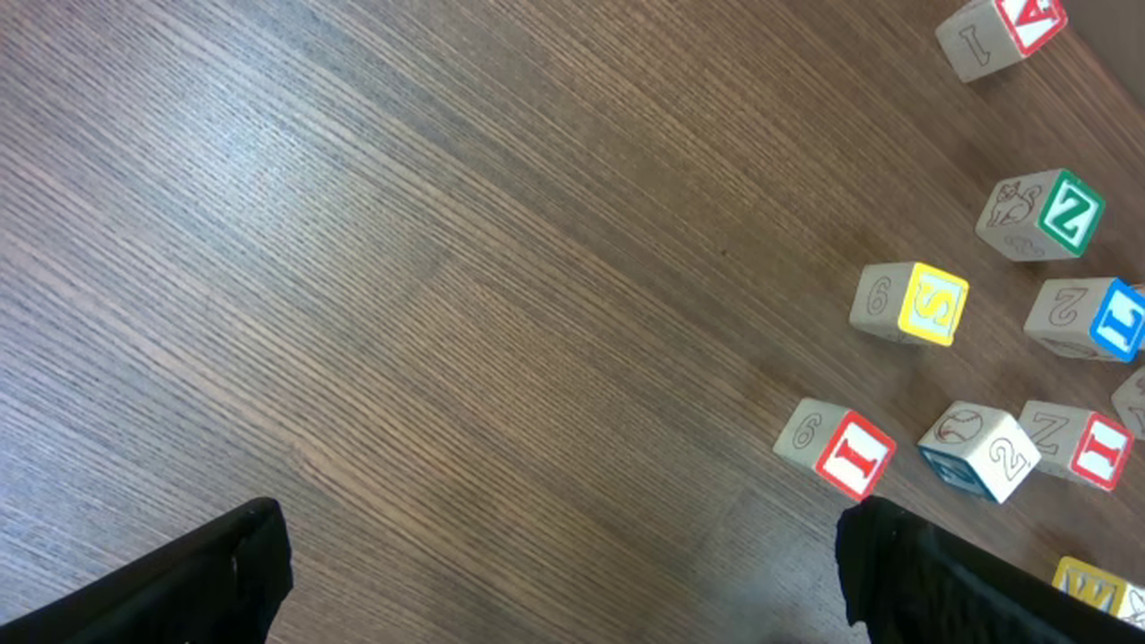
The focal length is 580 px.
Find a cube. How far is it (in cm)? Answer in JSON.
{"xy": [979, 453], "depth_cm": 25.2}
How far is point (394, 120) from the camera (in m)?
0.223
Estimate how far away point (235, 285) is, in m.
0.212
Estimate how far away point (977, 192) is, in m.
0.285
